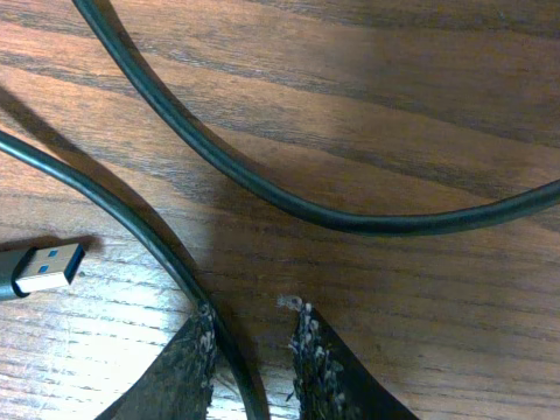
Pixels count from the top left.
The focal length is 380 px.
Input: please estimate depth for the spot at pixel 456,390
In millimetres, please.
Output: 99 mm
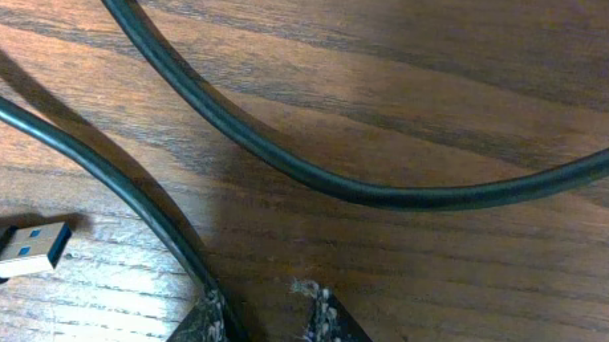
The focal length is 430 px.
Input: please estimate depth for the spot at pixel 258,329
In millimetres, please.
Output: 97 mm
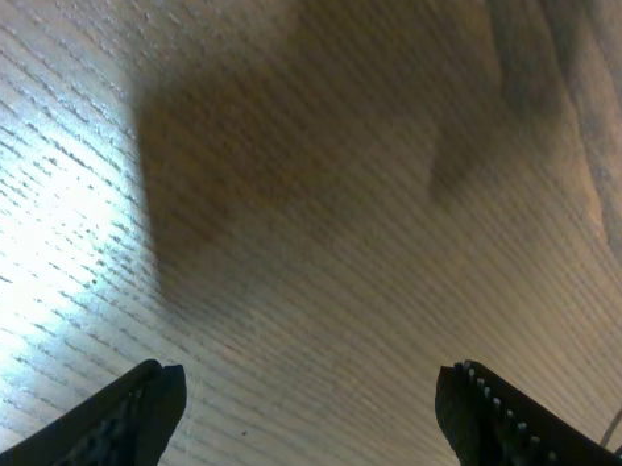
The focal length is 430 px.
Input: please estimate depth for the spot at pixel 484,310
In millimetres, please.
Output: 156 mm
